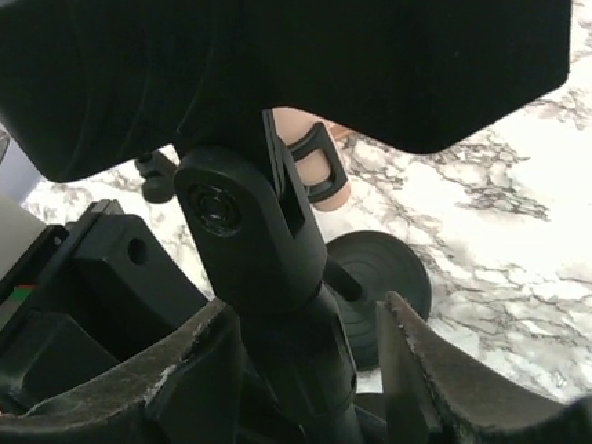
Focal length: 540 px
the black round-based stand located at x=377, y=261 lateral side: Right
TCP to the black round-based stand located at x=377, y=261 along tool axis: 178 mm
